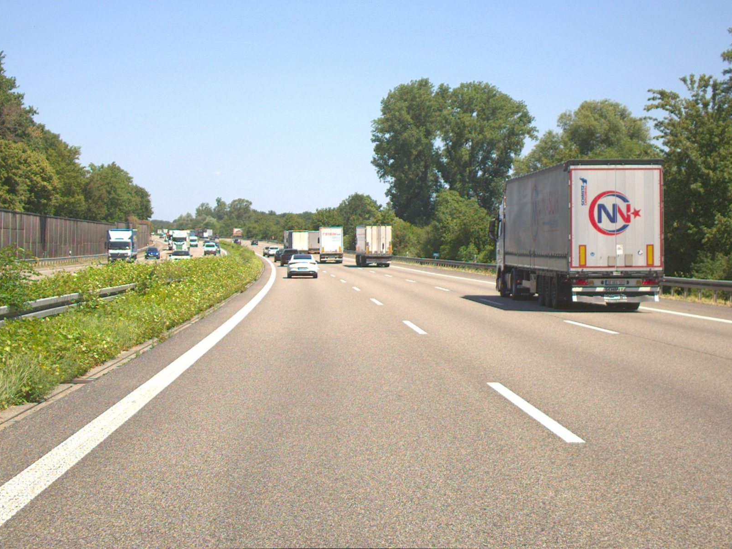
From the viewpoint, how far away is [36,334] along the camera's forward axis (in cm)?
2106

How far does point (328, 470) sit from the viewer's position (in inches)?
442

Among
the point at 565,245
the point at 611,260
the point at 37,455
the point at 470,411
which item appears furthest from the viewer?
the point at 565,245

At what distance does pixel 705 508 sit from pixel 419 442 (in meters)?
3.68

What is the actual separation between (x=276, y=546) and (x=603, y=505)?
8.13ft

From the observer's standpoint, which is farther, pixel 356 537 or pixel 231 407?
pixel 231 407

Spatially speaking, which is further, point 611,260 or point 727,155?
point 727,155

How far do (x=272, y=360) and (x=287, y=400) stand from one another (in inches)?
247

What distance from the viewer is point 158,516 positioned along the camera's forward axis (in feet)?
30.1

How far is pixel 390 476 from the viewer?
11.0 meters

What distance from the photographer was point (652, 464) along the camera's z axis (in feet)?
38.6

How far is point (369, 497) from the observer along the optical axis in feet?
32.7

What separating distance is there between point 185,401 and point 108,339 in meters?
5.74

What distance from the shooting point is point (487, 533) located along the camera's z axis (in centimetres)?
872

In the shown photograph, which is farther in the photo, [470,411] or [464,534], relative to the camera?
[470,411]

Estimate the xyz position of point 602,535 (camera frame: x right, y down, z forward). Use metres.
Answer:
(1.30, 1.42, 8.63)

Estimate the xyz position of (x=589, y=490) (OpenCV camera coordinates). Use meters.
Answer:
(1.47, 1.41, 10.29)

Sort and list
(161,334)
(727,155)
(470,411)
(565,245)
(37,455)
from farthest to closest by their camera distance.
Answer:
(727,155) → (565,245) → (161,334) → (470,411) → (37,455)

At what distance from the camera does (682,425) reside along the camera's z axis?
14314 mm

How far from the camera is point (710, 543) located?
846 cm

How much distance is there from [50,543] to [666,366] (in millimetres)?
14759

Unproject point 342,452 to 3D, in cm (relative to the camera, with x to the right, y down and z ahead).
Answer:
(-19, 139, 1231)

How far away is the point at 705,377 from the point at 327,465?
9450 millimetres
